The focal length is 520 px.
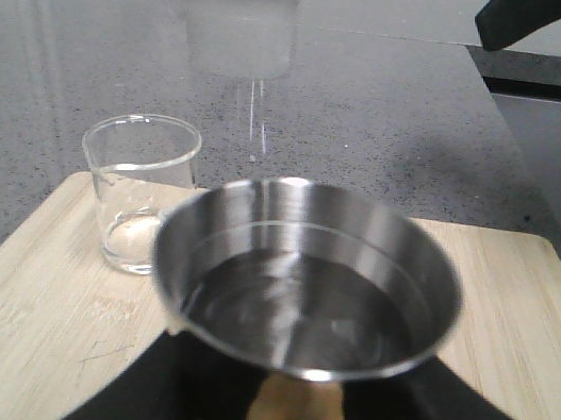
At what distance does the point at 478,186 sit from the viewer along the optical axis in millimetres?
375

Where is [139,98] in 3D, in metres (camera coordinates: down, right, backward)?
(-0.097, -0.122, -0.453)

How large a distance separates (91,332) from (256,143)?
220 mm

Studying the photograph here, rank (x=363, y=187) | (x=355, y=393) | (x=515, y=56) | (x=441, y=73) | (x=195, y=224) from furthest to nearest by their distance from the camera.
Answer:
(x=515, y=56), (x=441, y=73), (x=363, y=187), (x=195, y=224), (x=355, y=393)

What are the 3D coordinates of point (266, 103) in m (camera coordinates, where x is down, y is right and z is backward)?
(-0.096, -0.012, -0.468)

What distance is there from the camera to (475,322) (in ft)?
0.79

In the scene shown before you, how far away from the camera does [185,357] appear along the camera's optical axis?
89mm

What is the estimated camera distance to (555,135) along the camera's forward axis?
73.5 centimetres

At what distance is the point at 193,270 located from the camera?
118mm

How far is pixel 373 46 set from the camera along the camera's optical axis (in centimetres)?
64.5

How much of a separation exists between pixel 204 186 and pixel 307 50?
1.060 ft

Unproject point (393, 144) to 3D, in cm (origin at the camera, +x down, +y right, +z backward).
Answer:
(-5.4, 9.2, -42.2)

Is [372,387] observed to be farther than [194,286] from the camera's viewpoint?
No

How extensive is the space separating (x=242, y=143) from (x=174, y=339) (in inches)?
12.47

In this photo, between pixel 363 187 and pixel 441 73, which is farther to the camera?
pixel 441 73

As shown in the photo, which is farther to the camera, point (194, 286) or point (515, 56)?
point (515, 56)

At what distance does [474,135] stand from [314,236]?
1.185ft

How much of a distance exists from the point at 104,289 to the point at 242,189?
14.1 cm

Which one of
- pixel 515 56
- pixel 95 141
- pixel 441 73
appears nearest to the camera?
pixel 95 141

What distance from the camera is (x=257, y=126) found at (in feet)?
1.41

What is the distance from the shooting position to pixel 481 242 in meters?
0.29

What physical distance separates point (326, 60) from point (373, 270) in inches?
19.44

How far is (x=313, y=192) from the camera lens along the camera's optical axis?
12.7cm
